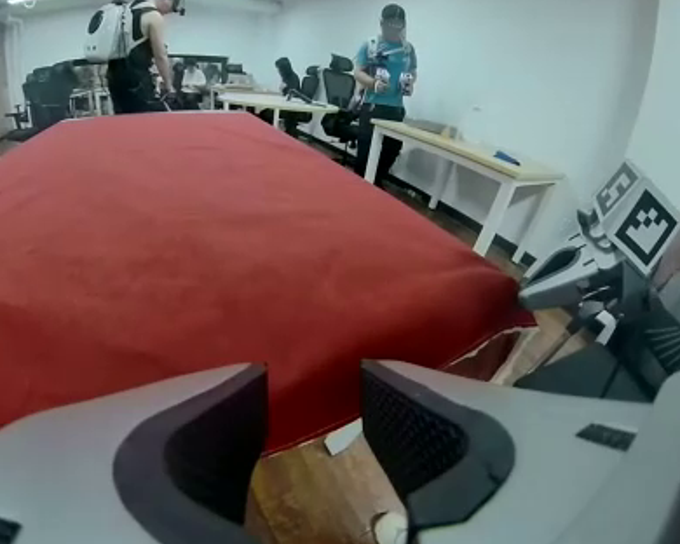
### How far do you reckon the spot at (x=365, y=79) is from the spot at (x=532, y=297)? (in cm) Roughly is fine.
roughly 215 cm

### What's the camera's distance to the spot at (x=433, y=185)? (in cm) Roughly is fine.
roughly 235 cm

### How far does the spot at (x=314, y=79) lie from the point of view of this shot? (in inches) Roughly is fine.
roughly 125 in

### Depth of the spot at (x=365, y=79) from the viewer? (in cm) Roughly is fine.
roughly 175 cm

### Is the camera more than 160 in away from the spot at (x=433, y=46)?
no

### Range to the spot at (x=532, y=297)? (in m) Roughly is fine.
roughly 0.26 m

